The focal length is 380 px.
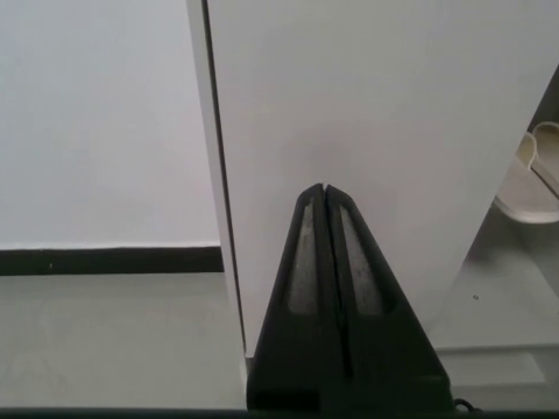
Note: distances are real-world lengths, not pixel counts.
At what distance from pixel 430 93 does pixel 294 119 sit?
4.05 inches

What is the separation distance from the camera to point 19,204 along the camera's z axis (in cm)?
71.7

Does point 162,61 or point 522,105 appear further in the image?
point 162,61

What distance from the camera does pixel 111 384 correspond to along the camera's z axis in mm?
665

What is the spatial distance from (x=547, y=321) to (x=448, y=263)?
32.2cm

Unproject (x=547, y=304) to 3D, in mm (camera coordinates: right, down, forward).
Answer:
(440, 156, 608)

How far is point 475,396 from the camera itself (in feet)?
2.083

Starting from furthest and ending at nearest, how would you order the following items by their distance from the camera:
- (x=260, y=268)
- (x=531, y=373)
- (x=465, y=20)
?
(x=531, y=373) → (x=260, y=268) → (x=465, y=20)

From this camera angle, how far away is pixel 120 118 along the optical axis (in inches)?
23.96

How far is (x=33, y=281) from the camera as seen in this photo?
814mm

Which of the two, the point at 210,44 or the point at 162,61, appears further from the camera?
the point at 162,61

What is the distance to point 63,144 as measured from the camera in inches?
25.20

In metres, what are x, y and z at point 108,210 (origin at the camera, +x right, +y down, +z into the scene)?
(-0.319, 0.001, 0.726)

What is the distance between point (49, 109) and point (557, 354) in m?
0.912

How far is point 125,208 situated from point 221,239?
437mm

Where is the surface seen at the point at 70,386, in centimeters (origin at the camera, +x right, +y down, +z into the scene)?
(-36.0, 30.6, 66.4)

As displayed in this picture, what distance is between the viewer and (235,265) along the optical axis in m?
0.387

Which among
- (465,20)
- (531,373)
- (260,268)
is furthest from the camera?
(531,373)

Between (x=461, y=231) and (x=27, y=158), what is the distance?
2.217 ft

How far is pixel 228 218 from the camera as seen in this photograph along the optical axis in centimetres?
34.5

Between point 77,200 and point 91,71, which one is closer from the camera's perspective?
point 91,71

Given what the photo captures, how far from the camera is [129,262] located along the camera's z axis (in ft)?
2.609

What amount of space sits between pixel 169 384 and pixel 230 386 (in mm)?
105
